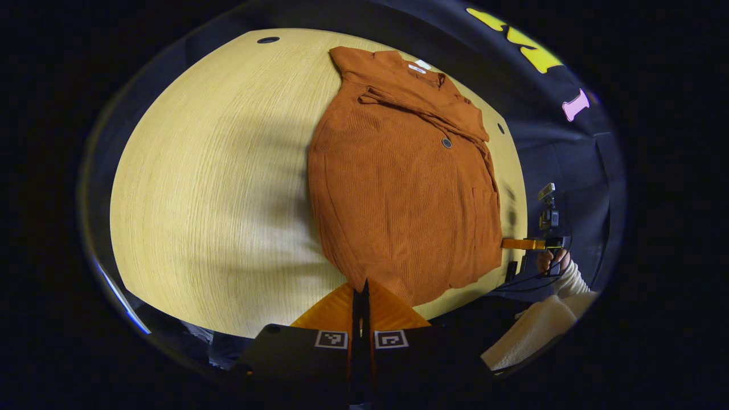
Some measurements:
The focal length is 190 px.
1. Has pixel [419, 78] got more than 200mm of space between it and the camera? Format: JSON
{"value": true}
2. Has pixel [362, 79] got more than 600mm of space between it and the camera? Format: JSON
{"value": false}
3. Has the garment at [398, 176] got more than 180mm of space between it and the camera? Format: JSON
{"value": true}
